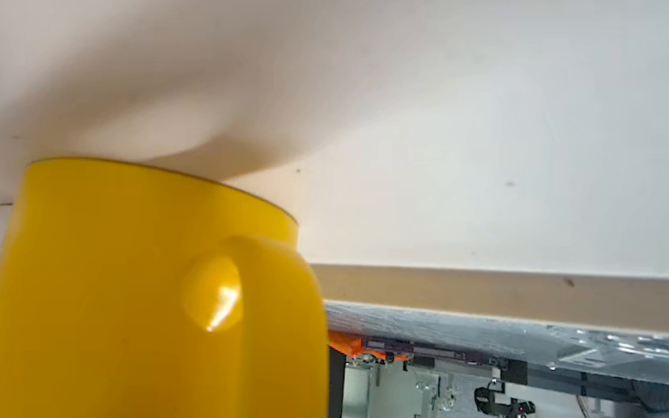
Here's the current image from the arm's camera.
[request] How far into the scene is the spot at pixel 291,155, counting from the camera?
[reply] 99 mm.
[request] Need to know the nearer one: the spot at pixel 543,406 or the spot at pixel 649,125.
[reply] The spot at pixel 649,125.
[request] Depth order question: does the spot at pixel 287,168 come after the spot at pixel 573,325 going away from the camera? Yes or no?
[reply] No.
[request] Taking depth into account, what's the distance between the spot at pixel 649,125 and the spot at pixel 573,325?
[reply] 105 mm.
